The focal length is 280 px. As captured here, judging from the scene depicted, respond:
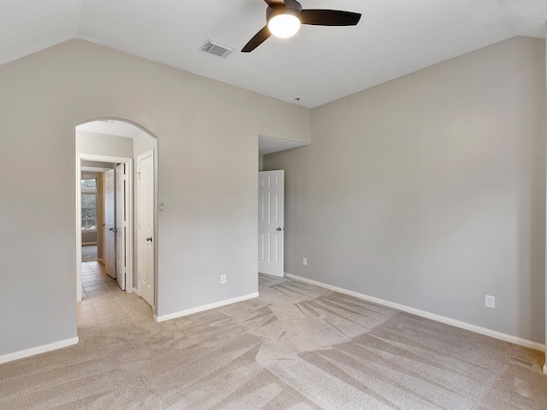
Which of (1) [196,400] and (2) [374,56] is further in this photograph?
(2) [374,56]

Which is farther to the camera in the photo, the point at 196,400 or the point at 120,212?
the point at 120,212

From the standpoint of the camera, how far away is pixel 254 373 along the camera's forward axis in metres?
2.28

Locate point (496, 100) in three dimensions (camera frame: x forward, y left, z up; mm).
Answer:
(3001, -2264, 1069)

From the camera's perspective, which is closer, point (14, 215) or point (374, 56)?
point (14, 215)

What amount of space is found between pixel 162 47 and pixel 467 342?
4283 mm

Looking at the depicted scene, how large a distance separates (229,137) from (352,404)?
3150 millimetres

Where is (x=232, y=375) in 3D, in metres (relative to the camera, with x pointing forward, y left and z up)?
(2.24, 0.33, -1.36)

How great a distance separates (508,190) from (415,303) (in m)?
1.63

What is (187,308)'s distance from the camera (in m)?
3.45

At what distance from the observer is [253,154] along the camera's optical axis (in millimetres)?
4076

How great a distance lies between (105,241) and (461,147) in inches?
248

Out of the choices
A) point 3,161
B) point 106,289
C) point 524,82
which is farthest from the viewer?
point 106,289

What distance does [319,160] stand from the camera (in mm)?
4717

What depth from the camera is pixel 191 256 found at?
3494 mm

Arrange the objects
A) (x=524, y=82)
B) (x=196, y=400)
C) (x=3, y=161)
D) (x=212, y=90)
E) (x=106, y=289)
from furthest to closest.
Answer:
(x=106, y=289) → (x=212, y=90) → (x=524, y=82) → (x=3, y=161) → (x=196, y=400)

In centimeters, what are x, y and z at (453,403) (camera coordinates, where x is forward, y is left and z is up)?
(201, -123, -137)

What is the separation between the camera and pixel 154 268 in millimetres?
3370

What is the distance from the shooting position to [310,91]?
4108mm

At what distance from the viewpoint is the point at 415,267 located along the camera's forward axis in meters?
3.60

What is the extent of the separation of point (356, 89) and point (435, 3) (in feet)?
5.78

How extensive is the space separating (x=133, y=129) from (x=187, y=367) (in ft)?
10.4

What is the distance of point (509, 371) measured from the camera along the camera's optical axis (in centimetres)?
243
